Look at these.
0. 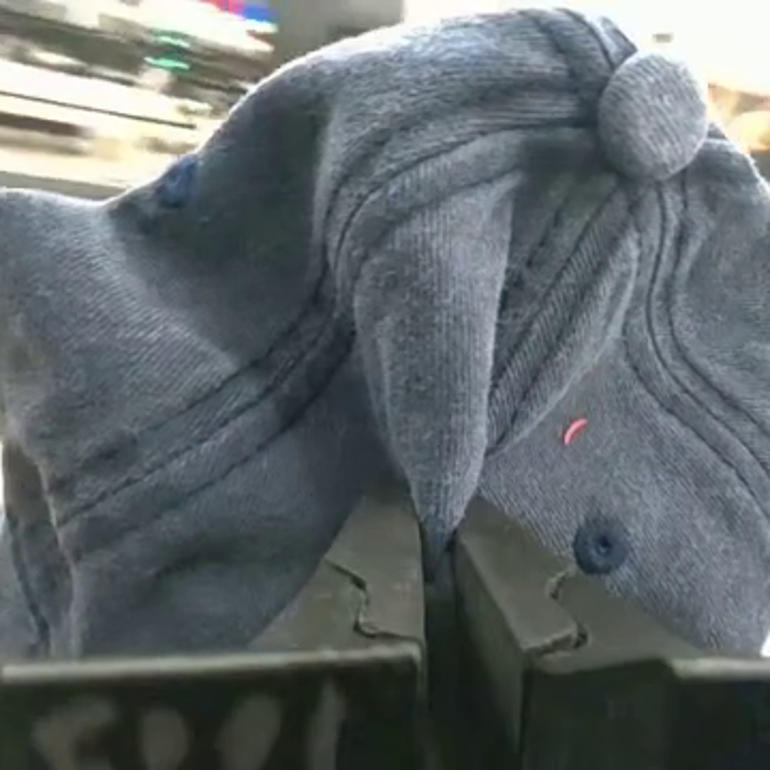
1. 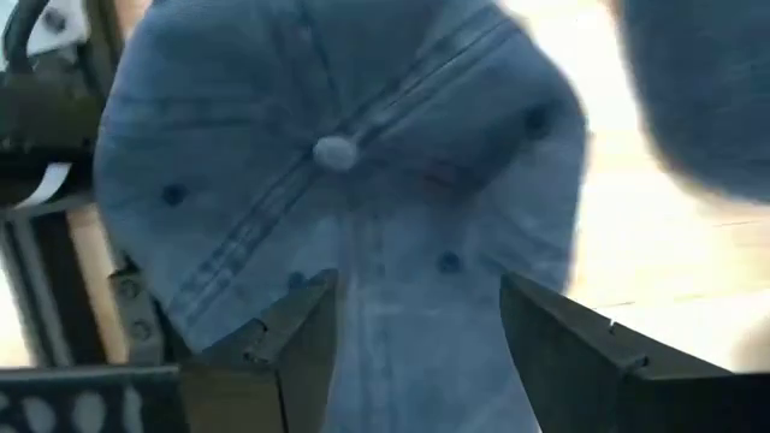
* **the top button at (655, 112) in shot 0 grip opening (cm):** 1.9
